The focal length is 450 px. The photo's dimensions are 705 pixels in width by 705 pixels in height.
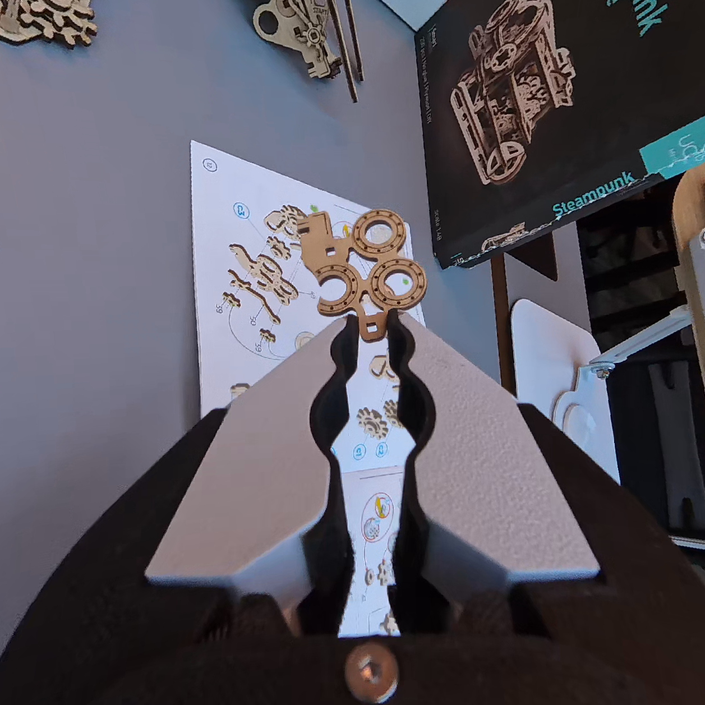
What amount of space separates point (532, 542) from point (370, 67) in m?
0.328

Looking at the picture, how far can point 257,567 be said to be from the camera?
0.066m

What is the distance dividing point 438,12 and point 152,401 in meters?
0.342

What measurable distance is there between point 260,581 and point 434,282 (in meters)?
0.258

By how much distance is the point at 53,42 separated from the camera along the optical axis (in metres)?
0.180

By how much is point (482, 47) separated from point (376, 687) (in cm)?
34.9

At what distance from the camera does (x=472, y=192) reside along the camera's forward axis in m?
0.284

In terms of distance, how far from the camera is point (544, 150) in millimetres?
245

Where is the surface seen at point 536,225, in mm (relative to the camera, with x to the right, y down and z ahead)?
(106, -72, 251)

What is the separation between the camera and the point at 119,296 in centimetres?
17.5

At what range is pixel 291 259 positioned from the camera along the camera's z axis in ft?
0.750

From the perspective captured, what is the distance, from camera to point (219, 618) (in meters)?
0.062

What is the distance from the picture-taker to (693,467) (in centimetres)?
102.7

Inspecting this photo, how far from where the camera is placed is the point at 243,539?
7.0cm

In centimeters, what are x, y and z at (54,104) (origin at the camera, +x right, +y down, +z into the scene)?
(-10.9, -9.2, 17.5)

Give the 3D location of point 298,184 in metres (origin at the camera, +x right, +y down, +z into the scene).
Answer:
(-0.027, -0.089, 0.243)
